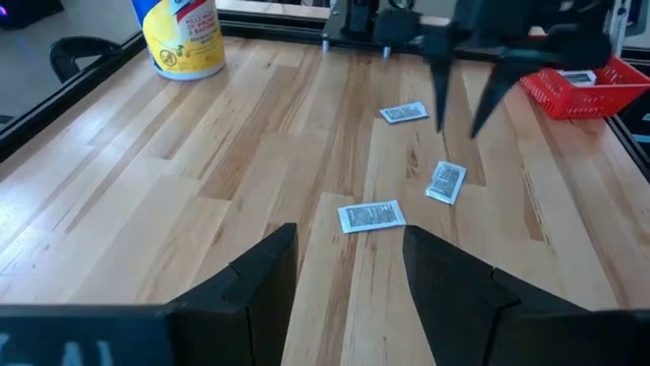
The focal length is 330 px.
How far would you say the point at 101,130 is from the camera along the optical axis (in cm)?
40.8

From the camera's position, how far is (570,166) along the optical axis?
0.382 meters

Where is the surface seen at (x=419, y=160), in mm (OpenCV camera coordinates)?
(108, -30, 384)

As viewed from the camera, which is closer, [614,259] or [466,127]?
[614,259]

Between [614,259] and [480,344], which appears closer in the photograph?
[480,344]

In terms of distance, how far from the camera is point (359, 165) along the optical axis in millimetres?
376

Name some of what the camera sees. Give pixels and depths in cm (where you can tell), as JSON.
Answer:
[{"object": "red mesh tray", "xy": [583, 92]}, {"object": "white-lidded yellow-labelled tub", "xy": [183, 37], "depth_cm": 44.7}]

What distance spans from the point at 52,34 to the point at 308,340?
11.764 feet

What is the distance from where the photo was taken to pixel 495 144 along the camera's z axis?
16.05 inches

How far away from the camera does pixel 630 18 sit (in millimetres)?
474

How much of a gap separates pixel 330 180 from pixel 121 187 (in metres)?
0.221

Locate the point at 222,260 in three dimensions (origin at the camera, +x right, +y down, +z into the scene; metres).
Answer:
(-0.092, 0.065, 0.288)

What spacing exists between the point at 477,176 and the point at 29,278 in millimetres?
437

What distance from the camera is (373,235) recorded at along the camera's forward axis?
31.0 cm

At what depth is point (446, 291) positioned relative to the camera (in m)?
0.078

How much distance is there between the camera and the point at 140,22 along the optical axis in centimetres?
44.5

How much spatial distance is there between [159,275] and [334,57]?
438 millimetres
